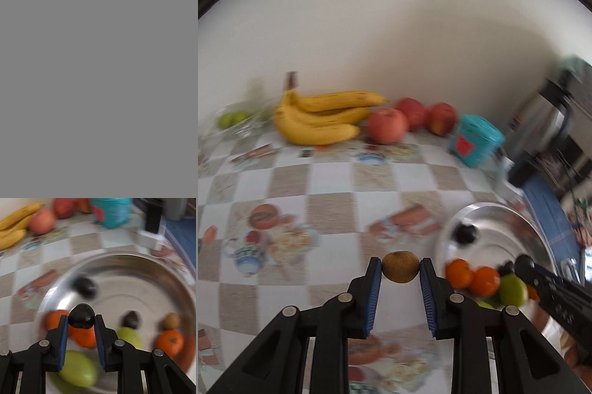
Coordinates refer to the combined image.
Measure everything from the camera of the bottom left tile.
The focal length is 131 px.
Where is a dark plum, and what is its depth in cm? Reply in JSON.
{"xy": [82, 316], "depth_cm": 11.5}
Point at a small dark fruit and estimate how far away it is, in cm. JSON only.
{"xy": [131, 320], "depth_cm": 15.4}
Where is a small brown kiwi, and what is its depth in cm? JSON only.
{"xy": [171, 320], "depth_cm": 13.7}
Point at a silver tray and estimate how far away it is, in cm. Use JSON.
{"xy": [154, 291], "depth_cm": 18.2}
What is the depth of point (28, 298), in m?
0.228
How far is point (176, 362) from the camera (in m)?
0.115
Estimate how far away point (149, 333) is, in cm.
15.6
